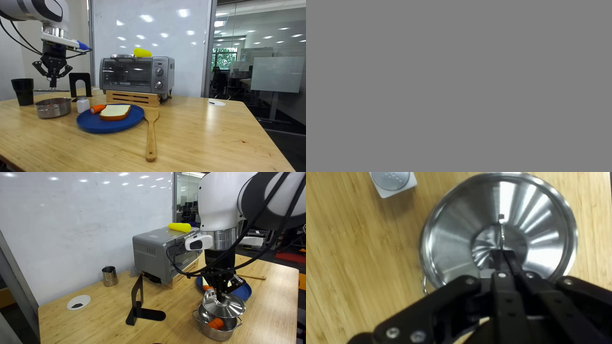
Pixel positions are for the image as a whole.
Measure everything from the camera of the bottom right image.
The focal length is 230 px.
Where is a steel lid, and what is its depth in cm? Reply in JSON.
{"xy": [463, 221], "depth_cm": 17.5}
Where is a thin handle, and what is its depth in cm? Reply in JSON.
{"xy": [502, 232], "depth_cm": 17.5}
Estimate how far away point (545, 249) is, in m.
0.18
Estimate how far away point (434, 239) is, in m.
0.18
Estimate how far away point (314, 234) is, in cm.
25.4
